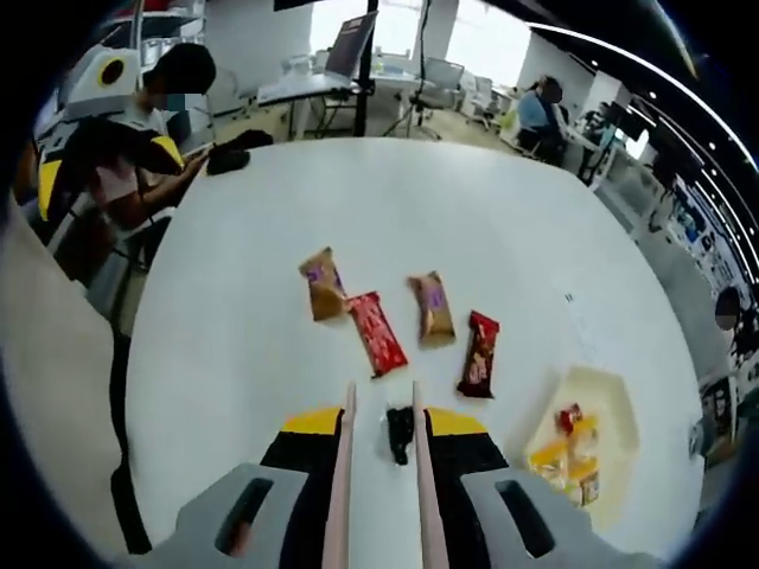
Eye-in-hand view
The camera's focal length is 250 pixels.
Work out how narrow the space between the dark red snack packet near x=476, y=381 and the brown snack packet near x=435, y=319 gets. About 1.5 centimeters.
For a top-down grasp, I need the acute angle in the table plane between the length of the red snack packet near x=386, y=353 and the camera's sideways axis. About 68°.
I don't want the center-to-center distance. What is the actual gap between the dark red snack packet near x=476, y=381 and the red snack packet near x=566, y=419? About 8.7 centimeters.
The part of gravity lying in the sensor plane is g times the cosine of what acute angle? About 53°.
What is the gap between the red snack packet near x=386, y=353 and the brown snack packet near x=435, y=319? About 2.3 centimeters.
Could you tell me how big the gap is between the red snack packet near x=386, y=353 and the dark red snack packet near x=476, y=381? About 5.1 centimeters.
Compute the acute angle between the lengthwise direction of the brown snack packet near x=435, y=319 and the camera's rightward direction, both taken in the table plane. About 83°.
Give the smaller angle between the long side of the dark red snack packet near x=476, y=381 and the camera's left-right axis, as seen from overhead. About 71°.
